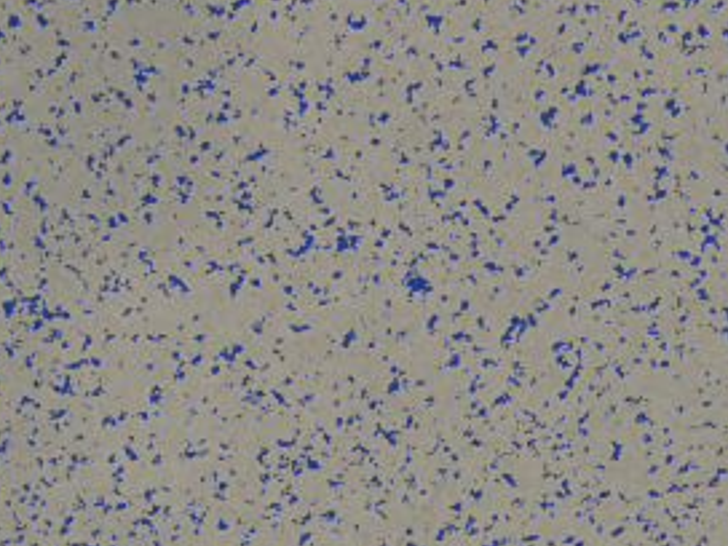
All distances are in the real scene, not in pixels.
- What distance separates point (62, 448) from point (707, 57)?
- around 4.4 in
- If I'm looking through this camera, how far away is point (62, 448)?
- around 7.8 in
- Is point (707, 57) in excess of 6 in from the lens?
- yes
